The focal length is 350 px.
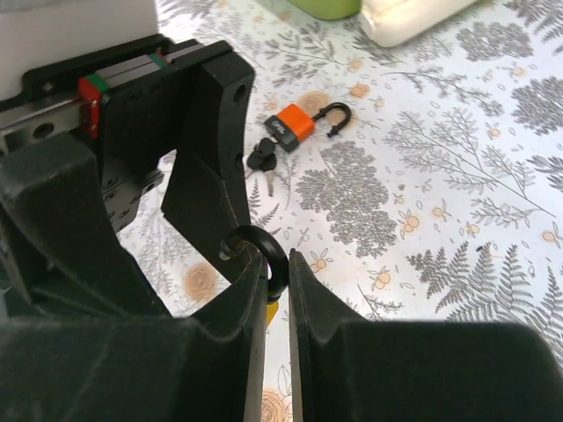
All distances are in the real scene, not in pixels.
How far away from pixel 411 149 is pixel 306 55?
185mm

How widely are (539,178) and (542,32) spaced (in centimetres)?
16.1

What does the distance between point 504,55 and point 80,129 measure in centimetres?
40.4

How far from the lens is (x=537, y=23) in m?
0.351

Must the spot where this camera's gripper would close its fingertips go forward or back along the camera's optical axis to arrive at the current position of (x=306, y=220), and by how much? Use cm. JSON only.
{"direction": "forward", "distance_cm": 21.0}

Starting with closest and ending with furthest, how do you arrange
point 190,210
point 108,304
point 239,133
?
point 108,304 → point 239,133 → point 190,210

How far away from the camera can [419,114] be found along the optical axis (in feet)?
1.176

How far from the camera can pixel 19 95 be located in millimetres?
89

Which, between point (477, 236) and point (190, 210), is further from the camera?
point (477, 236)

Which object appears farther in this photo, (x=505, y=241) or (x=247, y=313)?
(x=505, y=241)

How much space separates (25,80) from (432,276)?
0.308 m

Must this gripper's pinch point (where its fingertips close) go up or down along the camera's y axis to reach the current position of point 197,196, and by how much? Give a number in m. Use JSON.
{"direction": "up", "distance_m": 0.028}

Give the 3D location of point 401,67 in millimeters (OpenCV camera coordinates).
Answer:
(134, -165, 383)

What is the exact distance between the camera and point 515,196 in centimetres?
30.5

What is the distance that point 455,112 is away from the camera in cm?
34.7

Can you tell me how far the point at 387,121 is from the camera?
0.367 metres

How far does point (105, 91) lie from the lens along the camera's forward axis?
0.095 meters

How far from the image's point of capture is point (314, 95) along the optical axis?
0.407 m

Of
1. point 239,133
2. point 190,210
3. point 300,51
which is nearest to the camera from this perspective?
point 239,133

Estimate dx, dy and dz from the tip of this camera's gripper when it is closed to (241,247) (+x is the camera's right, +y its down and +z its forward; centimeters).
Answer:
(-1.7, -0.4, 0.7)

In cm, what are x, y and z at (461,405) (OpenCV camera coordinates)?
(1.5, 1.6, 2.9)

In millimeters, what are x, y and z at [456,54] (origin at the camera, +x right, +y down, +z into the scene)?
(187, -172, 367)

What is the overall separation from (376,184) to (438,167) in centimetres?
6.0

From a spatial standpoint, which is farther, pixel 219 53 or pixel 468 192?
pixel 468 192

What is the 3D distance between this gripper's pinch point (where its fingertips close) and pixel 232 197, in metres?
0.034

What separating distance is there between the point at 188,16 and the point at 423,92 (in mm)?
381

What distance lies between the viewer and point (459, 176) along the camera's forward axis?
0.326 meters
